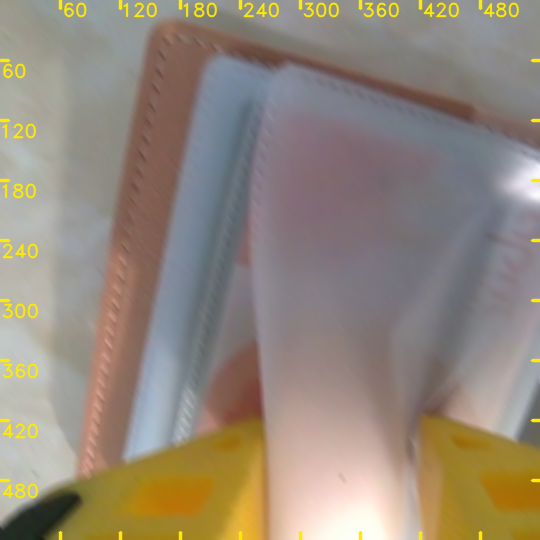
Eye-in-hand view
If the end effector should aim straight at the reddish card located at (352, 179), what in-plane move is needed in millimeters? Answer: right by 1mm; up by 47mm
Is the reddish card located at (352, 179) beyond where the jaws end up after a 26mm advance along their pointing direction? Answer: no
